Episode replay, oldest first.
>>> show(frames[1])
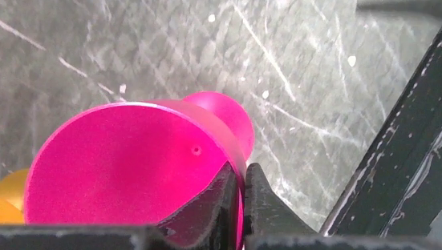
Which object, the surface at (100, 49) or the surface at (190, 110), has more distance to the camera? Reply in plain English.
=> The surface at (100, 49) is further away.
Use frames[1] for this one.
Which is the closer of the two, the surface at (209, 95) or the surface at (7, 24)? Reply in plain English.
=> The surface at (209, 95).
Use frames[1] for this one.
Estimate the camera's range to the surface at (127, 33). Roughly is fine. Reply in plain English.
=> 35 cm.
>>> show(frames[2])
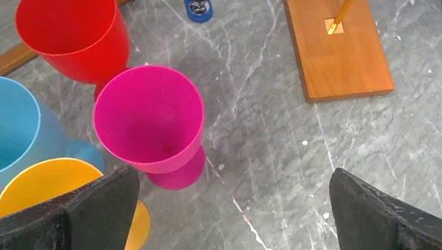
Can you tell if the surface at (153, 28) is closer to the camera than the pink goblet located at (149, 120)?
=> no
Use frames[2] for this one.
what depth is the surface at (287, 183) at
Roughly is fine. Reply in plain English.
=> It's about 41 cm away.
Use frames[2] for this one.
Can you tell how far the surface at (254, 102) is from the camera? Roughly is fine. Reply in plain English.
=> 45 cm from the camera.
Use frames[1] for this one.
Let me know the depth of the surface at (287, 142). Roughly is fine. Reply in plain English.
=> I'd estimate 37 cm.
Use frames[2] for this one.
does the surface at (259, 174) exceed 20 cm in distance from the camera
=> yes
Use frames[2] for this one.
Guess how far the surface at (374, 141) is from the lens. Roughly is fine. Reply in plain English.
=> Depth: 43 cm.
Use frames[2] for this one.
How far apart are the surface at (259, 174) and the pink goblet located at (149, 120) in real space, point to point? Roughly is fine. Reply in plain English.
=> Best guess: 16 cm.
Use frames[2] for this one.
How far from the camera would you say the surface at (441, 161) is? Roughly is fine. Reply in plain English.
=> It's 42 cm away.
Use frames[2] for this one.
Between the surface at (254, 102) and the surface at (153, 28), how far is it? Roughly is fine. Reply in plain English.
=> It's about 18 cm.
